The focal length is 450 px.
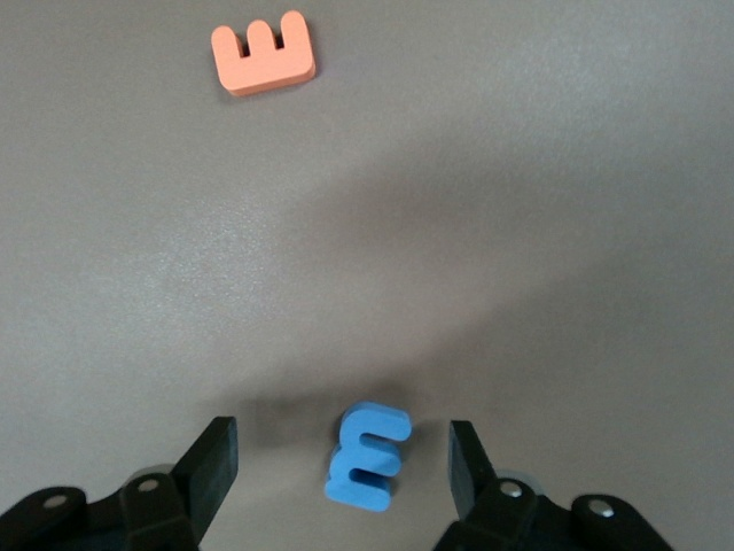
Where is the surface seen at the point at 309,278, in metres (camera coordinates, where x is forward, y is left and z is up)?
(0.159, 0.022, 0.001)

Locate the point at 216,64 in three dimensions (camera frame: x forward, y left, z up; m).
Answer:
(0.152, 0.053, 0.074)

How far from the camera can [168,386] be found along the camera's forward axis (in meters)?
0.16

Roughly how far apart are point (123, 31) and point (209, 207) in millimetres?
66

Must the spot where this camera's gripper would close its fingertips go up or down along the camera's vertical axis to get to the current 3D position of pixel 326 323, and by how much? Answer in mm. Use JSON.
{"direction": "up", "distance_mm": 47}

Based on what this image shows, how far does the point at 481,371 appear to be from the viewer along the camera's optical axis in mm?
162

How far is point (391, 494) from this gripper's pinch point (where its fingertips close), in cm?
2.6

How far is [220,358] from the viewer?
6.38 inches

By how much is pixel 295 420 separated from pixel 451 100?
0.13m

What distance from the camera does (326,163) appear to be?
0.509 ft

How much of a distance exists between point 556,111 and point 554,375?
93mm

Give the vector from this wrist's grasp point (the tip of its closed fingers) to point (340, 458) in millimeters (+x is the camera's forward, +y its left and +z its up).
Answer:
(-7, 1, -1)

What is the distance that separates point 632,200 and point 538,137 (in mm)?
40

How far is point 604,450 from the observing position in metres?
0.16

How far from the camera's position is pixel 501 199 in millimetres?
156

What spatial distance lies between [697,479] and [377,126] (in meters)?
0.17

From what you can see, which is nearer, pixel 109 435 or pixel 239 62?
pixel 239 62

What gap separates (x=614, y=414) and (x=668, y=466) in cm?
2.9

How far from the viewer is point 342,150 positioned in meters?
0.15

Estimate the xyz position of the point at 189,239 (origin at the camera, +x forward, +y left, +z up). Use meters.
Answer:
(0.158, 0.064, 0.015)

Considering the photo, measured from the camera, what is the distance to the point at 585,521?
0.318 feet

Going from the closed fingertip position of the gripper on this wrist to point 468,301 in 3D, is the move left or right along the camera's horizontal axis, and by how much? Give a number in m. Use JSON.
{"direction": "right", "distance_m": 0.045}

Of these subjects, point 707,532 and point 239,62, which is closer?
point 239,62

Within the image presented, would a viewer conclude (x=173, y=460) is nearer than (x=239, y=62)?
No

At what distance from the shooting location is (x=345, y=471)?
0.519 feet
